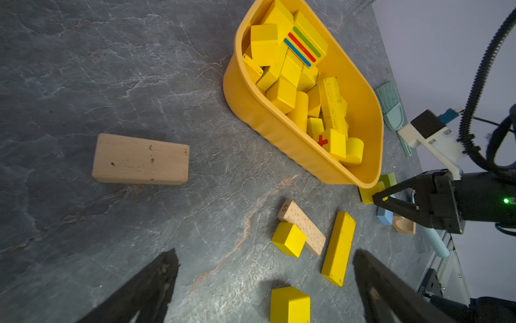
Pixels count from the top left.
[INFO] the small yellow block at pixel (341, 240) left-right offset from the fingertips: Right 5 inches
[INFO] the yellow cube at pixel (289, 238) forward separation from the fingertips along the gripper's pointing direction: 3 inches
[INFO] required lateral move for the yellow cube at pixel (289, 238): Right
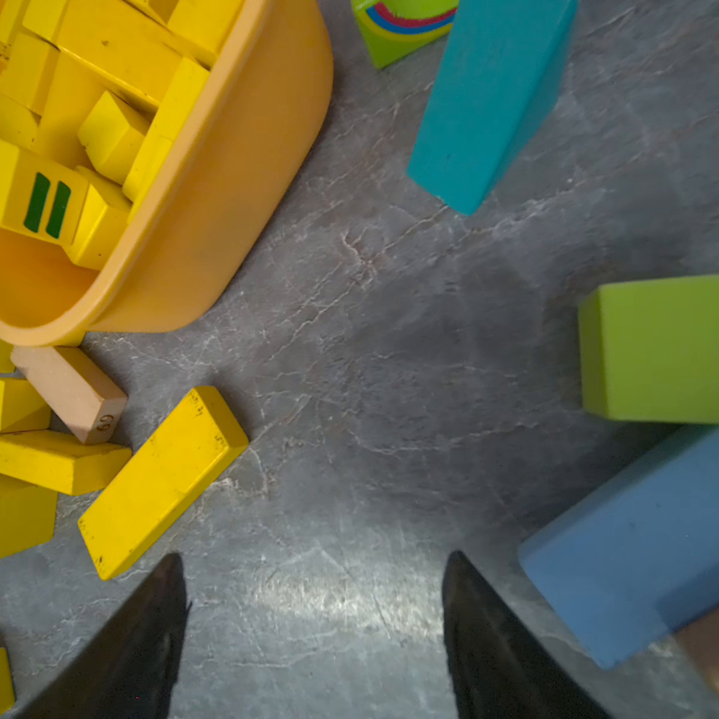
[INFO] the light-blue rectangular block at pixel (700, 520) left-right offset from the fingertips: Right 4 inches
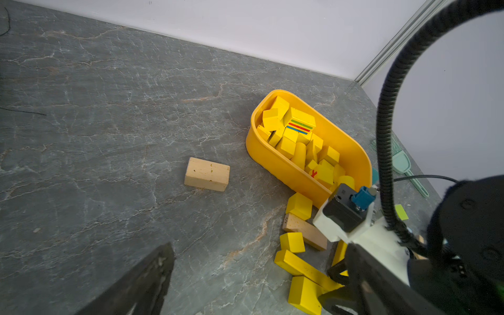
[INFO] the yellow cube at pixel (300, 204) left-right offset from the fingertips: Right 3 inches
